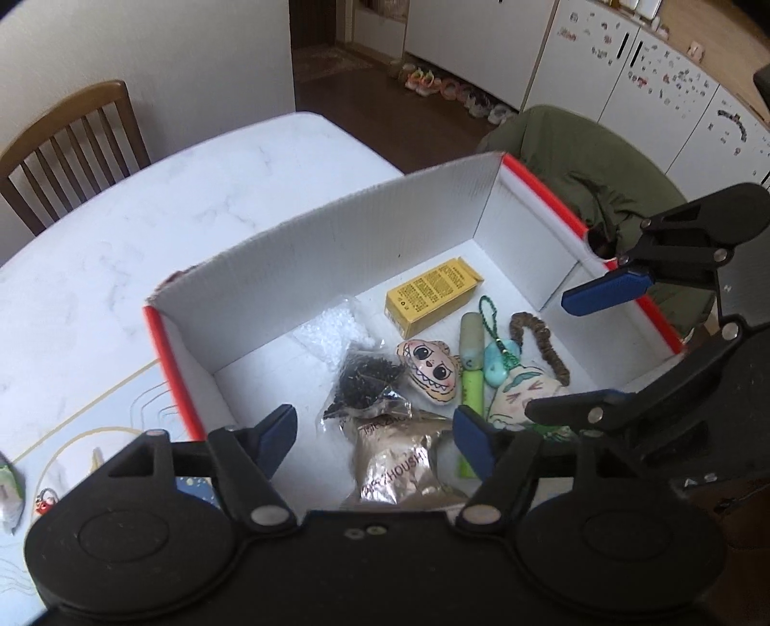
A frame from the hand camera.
<question>Which half of the photo should I crop off to keep the shoebox, left or right?</question>
<answer>right</answer>
<question>If you stood in front of the camera, facing it, which way, left or right, would you turn your head to look straight at the shoebox?</question>
<answer>right</answer>
